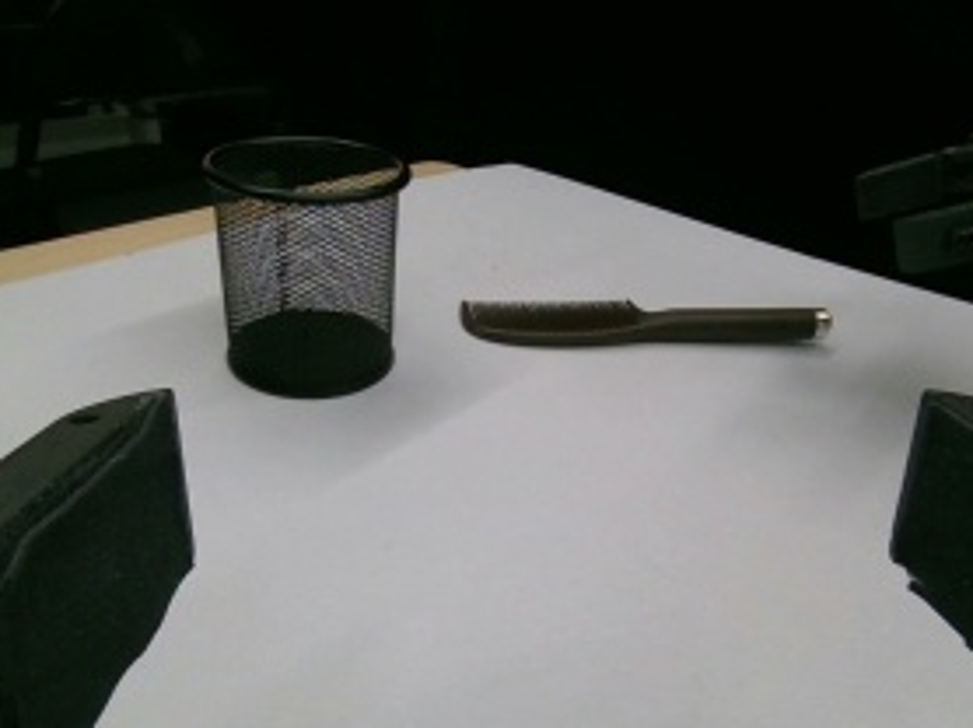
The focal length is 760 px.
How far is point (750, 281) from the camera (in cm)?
54.2
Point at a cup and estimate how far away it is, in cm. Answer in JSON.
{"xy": [327, 250], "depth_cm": 32.1}
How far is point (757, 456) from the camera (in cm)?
35.8
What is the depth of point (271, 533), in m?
0.282
